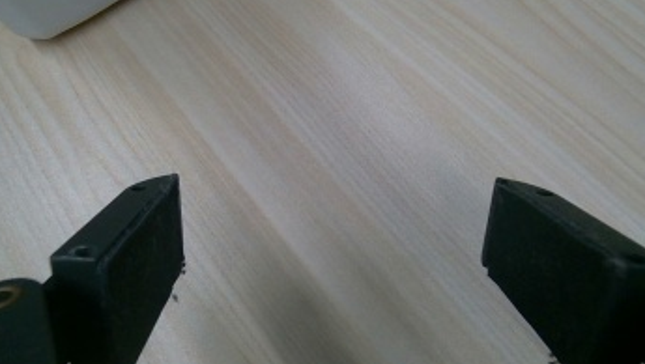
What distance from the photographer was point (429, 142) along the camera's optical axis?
0.158 meters

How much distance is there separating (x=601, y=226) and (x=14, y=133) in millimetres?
186

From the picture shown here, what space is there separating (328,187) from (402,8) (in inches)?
3.50

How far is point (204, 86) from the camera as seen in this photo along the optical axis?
0.524 ft

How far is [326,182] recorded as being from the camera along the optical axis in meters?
0.151

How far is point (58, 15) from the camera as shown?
0.149 m

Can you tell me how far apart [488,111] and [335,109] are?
6.1 centimetres

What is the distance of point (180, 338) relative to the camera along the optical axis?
131 millimetres

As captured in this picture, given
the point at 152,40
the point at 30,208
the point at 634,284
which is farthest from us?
the point at 152,40

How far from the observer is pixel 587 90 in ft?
0.558

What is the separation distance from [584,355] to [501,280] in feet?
0.078

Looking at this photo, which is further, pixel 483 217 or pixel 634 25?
pixel 634 25

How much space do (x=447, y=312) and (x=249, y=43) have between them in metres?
0.128

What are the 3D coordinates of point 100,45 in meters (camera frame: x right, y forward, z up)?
(-0.094, 0.163, 0.058)

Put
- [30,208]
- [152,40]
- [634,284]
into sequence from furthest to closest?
[152,40]
[30,208]
[634,284]

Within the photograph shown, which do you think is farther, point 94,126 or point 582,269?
point 94,126

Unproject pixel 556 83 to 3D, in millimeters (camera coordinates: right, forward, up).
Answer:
(95, 170, 41)

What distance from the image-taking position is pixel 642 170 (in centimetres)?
16.1

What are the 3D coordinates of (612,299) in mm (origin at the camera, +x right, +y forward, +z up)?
(45, 68, -18)

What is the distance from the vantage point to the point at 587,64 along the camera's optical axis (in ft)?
0.571

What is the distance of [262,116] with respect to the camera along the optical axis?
15.7 centimetres

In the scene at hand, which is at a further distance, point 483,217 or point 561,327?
point 483,217

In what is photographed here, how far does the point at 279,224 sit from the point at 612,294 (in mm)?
98
